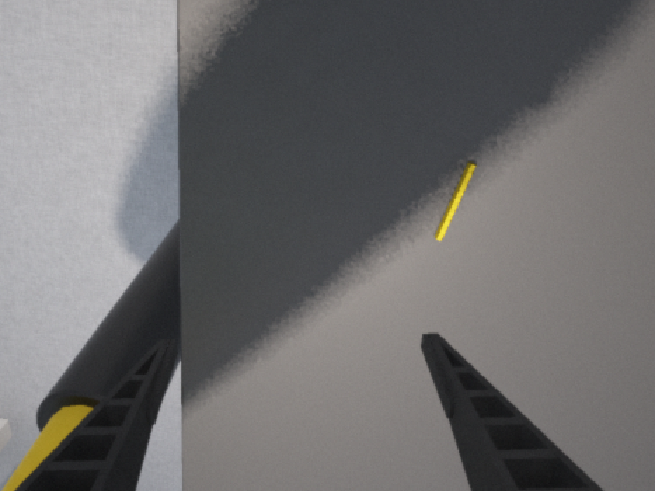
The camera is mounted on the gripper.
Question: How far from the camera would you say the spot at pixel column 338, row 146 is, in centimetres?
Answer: That's 28.2 centimetres.

